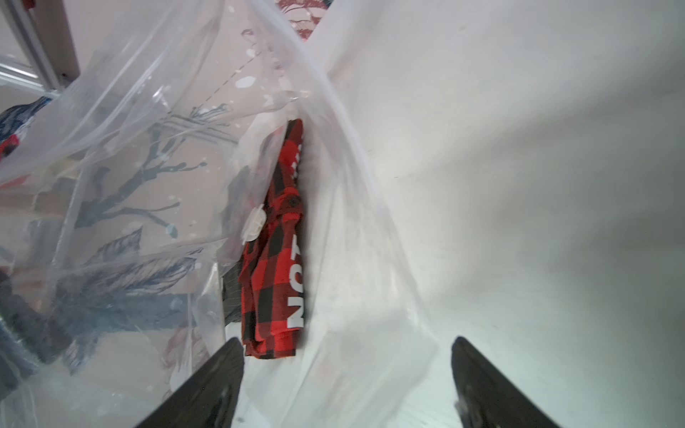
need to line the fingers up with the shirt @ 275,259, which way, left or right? Left.
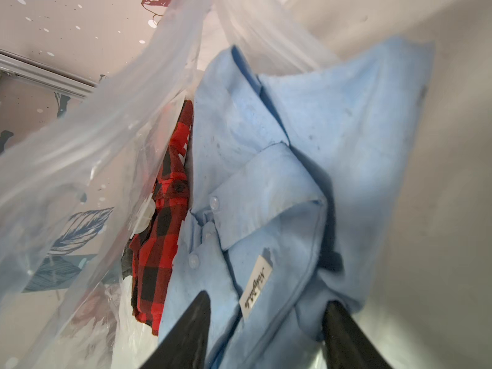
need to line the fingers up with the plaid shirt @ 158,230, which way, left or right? Left.
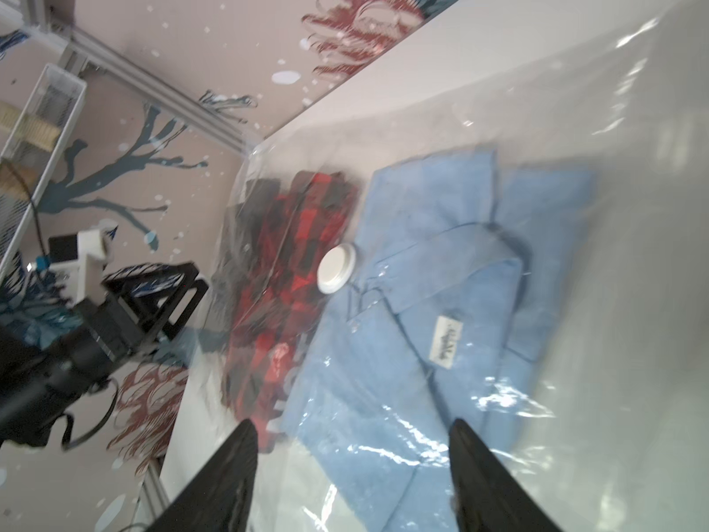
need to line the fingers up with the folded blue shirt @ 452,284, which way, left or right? Right.
